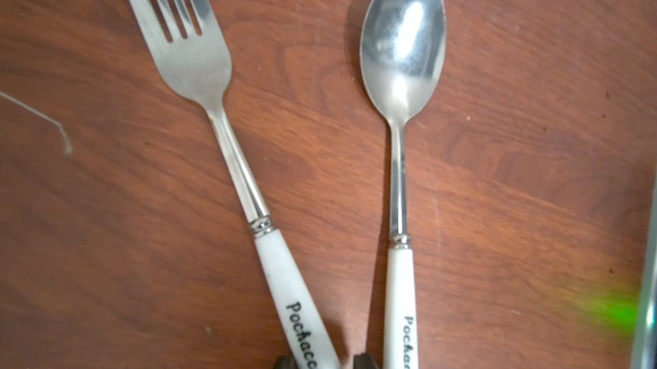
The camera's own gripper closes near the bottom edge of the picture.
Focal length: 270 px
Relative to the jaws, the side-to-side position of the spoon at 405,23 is 2.9 cm right.
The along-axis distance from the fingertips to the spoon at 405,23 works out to 5.7 cm.
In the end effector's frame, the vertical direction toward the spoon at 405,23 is up.
